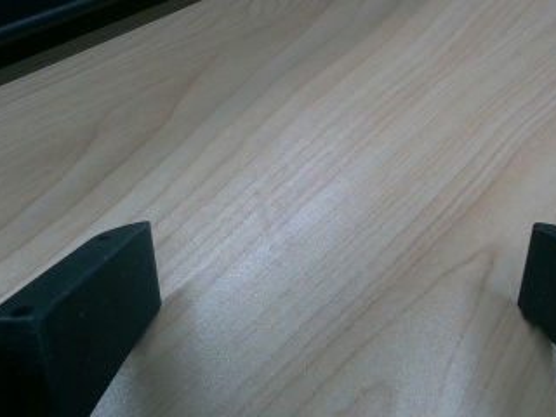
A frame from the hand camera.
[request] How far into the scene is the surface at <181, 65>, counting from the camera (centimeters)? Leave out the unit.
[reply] 16.3
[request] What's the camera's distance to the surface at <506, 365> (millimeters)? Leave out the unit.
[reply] 84
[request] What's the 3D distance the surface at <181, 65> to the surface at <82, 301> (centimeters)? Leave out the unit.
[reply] 12.5
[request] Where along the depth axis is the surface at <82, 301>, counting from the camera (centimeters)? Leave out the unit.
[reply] 6.4
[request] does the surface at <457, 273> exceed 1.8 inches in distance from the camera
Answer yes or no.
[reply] yes
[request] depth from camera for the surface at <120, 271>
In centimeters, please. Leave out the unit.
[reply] 7.4
